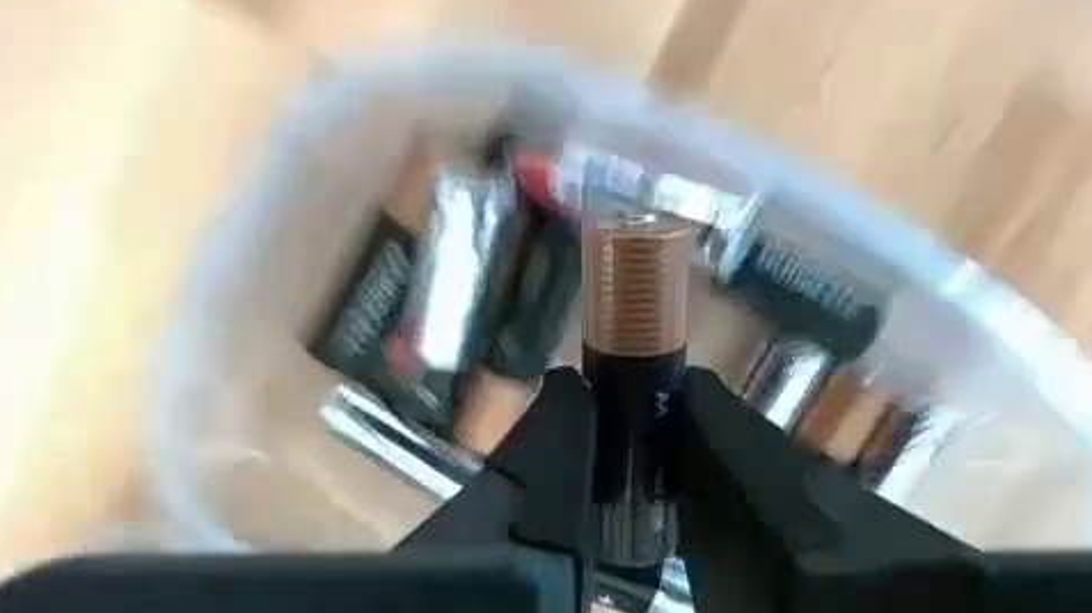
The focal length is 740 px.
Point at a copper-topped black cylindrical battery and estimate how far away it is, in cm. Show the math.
Pixel: (637, 243)
Endpoints: (591, 391), (678, 391)
Apparent size = 678 - 591 = 87 px
True size ~ 1.1 cm
Distance = focal length * true size / apparent size = 740 * 1.1 / 87 = 9.4 cm
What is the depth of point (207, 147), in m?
0.184
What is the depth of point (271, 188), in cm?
18.4
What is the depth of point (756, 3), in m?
0.168
